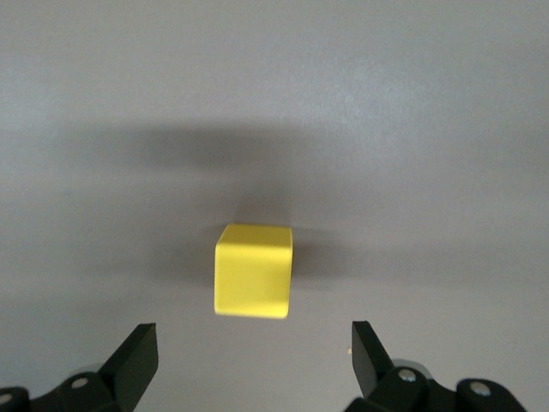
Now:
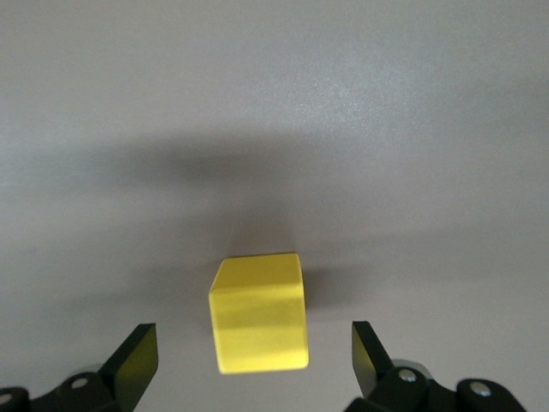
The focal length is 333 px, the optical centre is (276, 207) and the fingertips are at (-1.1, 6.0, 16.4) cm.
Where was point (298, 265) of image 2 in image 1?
[292, 236]
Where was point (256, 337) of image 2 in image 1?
[248, 288]
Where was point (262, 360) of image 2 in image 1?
[251, 307]
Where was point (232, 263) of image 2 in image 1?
[235, 227]
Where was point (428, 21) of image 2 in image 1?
[427, 51]
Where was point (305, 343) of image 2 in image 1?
[287, 298]
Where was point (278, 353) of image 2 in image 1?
[264, 302]
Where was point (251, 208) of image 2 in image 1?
[257, 184]
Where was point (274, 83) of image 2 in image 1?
[293, 83]
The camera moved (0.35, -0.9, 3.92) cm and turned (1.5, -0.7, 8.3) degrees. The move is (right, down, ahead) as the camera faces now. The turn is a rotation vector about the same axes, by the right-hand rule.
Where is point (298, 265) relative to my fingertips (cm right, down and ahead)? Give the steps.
In image 1: (292, 236)
Lens distortion: small
Without the rotation = (292, 236) rotated by (-1.5, 0.7, -8.3) degrees = (301, 242)
Shift in y = 242 - 265 = -23 px
Pixels from centre = 242 - 207 = 35 px
Depth = (focal length · move down - pixels from centre · move ahead) / shift = (333 · (-0.9) - 35 · 3.92) / (-23) = (-299.7 - 137.2) / (-23) = -436.9 / (-23) = 19.0 cm
Right of the camera = (x - centre x) · depth / focal length = (298 - 276) · 19.0 / 333 = 1.3 cm
Down from the camera = (y - centre y) · depth / focal length = (265 - 207) · 19.0 / 333 = 3.3 cm
From the fingertips = (right, down, depth) - fingertips = (1.3, 3.3, 19.0) - (-1.1, 6.0, 16.4) = (2.4, -2.7, 2.6) cm
Would the fingertips close on that exact spot? no
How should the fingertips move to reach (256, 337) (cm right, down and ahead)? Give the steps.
In image 1: (248, 288)
Lens distortion: small
Without the rotation = (248, 288) rotated by (-1.5, 0.7, -8.3) degrees = (265, 300)
Shift in y = 300 - 337 = -37 px
Pixels from centre = 300 - 207 = 93 px
Depth = (focal length · move down - pixels from centre · move ahead) / shift = (333 · (-0.9) - 93 · 3.92) / (-37) = (-299.7 - 364.56) / (-37) = -664.26 / (-37) = 18.0 cm
Right of the camera = (x - centre x) · depth / focal length = (256 - 276) · 18.0 / 333 = -1.1 cm
Down from the camera = (y - centre y) · depth / focal length = (337 - 207) · 18.0 / 333 = 7.0 cm
From the fingertips = (right, down, depth) - fingertips = (-1.1, 7.0, 18.0) - (-1.1, 6.0, 16.4) = (0.0, 1.0, 1.6) cm
Would the fingertips close on that exact spot? maybe
